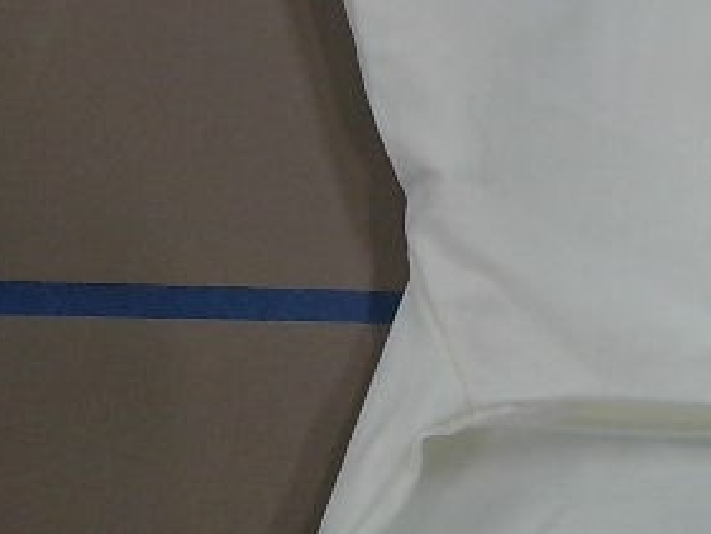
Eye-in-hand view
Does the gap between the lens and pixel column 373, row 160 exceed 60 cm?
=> no
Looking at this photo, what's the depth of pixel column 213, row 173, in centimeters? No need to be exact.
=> 36 cm
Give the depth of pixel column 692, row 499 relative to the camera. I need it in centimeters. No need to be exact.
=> 34 cm
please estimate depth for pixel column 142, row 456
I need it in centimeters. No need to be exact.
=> 34 cm
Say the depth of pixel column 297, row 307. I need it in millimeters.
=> 352 mm
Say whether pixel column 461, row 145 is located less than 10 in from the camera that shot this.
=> no
